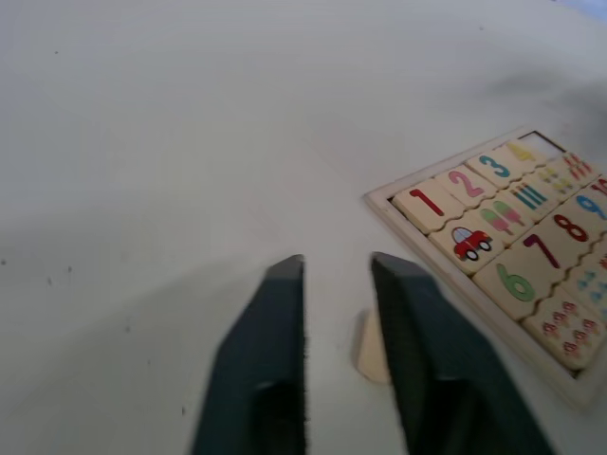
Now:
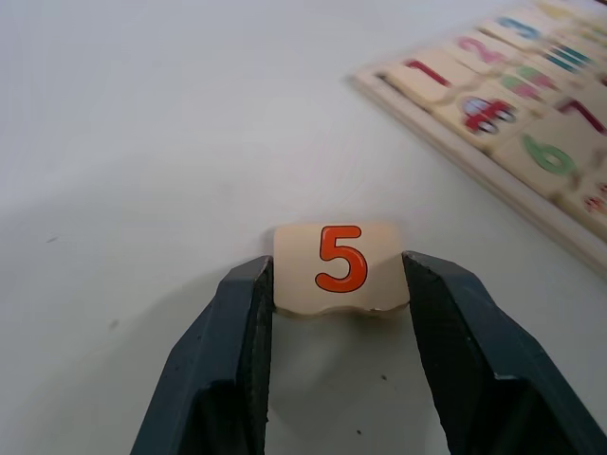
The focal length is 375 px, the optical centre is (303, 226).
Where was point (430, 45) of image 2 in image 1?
[428, 176]
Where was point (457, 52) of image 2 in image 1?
[449, 184]
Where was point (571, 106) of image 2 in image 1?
[532, 240]
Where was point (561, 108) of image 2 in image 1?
[525, 241]
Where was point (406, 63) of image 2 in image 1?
[410, 191]
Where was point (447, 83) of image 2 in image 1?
[440, 212]
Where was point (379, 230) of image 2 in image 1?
hidden
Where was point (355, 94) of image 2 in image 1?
[369, 214]
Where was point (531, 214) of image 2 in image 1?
[503, 332]
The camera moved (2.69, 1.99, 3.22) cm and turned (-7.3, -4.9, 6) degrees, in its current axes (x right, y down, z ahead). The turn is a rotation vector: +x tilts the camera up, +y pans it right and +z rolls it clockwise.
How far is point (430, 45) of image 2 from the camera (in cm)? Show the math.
Same point in image 1: (428, 176)
Lens distortion: small
With the camera's turn undone = (428, 176) rotated by (7.3, 4.9, -6) degrees = (460, 108)
Disparity in y = 108 - 45 = 63 px
Pixels from centre = 108 - 226 = -118 px
Depth = (focal length * move down - pixels from centre * move ahead) / disparity = (375 * 1.99 - (-118) * 3.22) / 63 = (746.25 - (-379.96)) / 63 = 1126.21 / 63 = 17.9 cm
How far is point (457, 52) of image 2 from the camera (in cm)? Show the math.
Same point in image 1: (449, 184)
Lens distortion: small
With the camera's turn undone = (449, 184) rotated by (7.3, 4.9, -6) degrees = (483, 114)
Disparity in y = 114 - 52 = 62 px
Pixels from centre = 114 - 226 = -112 px
Depth = (focal length * move down - pixels from centre * move ahead) / disparity = (375 * 1.99 - (-112) * 3.22) / 62 = (746.25 - (-360.64)) / 62 = 1106.89 / 62 = 17.9 cm
